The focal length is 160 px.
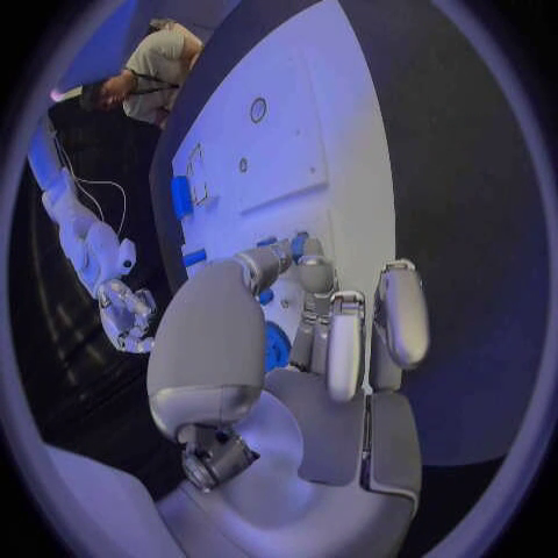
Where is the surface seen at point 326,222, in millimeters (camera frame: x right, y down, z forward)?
(38, -38, 124)

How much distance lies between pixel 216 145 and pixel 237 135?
4.5cm

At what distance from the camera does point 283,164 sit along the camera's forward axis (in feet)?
0.42

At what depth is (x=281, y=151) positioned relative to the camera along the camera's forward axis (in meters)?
0.12

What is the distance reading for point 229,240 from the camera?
203mm

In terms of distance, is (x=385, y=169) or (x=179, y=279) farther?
(x=179, y=279)

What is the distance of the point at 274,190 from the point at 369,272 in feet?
0.33

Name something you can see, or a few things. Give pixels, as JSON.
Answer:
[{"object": "small blue peg", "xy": [300, 243]}]

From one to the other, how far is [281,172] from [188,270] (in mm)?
275

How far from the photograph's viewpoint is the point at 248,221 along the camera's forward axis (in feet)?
0.58

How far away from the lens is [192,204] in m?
0.25

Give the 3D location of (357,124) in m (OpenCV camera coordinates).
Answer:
(0.058, -0.094, 0.089)

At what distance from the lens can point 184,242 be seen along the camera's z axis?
31.5 centimetres

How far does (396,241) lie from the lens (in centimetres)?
9.7

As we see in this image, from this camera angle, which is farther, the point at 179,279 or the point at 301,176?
the point at 179,279

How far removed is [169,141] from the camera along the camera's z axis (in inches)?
11.03

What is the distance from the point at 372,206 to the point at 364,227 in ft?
0.05
